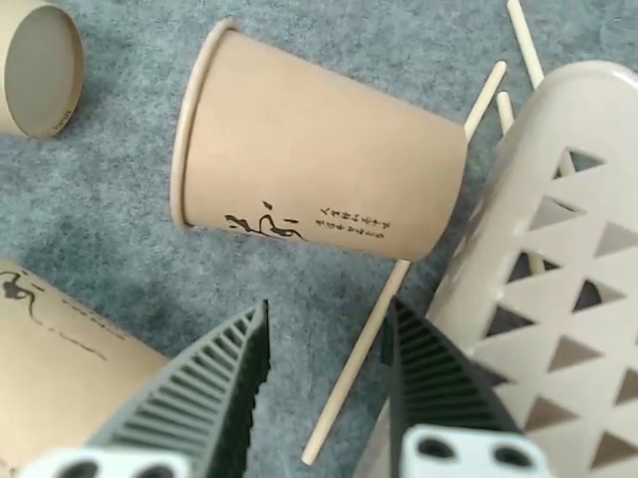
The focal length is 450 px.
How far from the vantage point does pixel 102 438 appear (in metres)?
0.079

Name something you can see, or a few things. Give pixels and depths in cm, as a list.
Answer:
- chopstick (373, 328): 18.1 cm
- basket wall (539, 299): 13.8 cm

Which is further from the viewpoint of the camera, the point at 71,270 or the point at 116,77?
the point at 116,77

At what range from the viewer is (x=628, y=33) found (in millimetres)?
227

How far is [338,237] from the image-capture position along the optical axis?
0.495 ft

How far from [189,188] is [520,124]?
0.122 meters

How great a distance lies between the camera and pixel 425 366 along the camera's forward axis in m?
0.100

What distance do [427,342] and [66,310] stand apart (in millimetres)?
111

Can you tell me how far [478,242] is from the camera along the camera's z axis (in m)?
0.148

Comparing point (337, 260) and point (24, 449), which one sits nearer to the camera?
point (24, 449)

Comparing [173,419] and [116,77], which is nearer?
[173,419]

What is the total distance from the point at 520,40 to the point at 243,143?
16.7 centimetres

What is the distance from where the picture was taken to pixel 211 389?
92mm

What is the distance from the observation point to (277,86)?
0.135 metres

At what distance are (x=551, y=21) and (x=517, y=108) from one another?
0.056m

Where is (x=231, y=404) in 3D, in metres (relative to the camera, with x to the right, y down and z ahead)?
(-0.017, 0.032, 0.089)

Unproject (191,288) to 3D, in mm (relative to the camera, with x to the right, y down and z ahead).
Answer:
(-52, 20, 186)

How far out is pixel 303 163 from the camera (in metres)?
0.135
